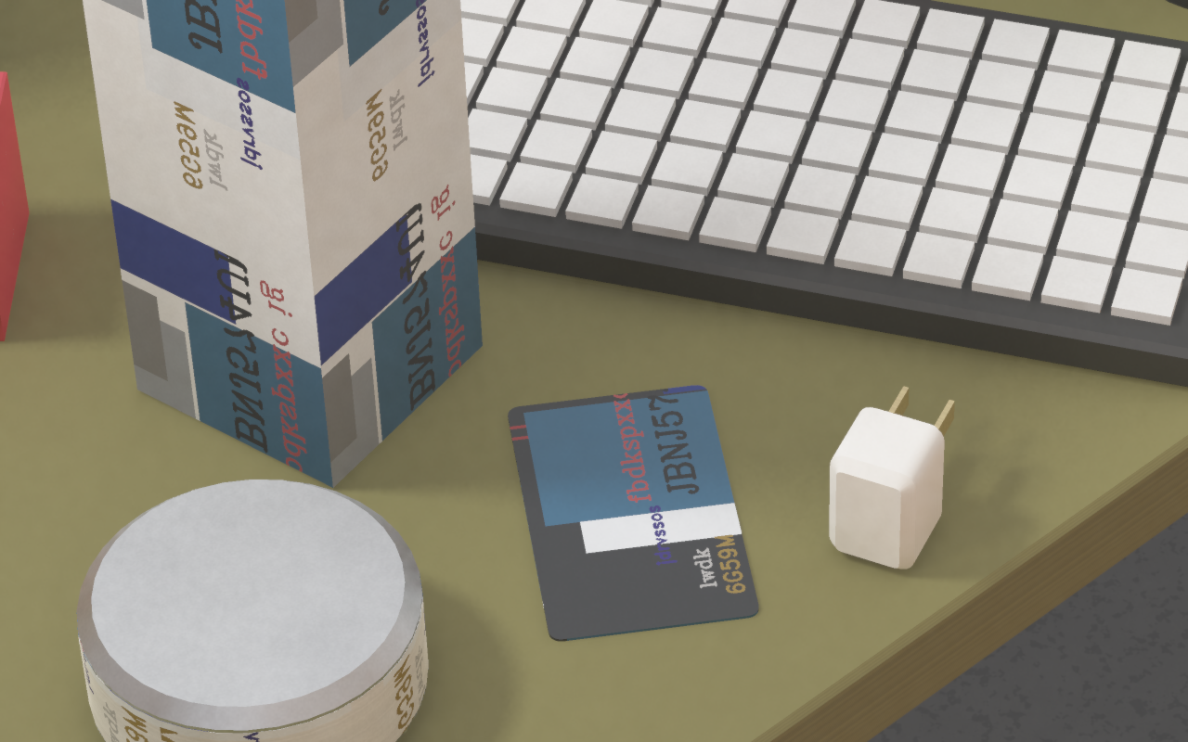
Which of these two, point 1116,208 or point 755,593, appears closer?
point 755,593

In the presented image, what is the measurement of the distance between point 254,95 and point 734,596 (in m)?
0.179

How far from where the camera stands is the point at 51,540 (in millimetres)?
1127

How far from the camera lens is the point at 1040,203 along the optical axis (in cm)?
118.9

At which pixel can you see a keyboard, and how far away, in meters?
[845,166], 1.200 meters

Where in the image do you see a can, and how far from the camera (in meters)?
[254,620], 1.056 meters

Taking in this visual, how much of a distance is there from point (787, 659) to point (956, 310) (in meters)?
0.124

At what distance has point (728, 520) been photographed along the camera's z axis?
3.687ft

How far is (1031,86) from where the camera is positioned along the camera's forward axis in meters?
1.227

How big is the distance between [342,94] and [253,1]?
0.136ft

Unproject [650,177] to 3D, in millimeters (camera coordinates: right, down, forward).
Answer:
(16, -54, 1203)

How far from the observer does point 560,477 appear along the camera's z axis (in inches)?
44.78

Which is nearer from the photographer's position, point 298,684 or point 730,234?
point 298,684

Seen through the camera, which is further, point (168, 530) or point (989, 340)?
point (989, 340)

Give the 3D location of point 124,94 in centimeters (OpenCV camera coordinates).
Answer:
(-11.8, -6.9, 108.7)

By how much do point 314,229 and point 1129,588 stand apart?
1.337 m

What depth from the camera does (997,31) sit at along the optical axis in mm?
1240

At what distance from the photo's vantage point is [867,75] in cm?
122.8

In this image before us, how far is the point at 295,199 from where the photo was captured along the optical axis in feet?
3.511
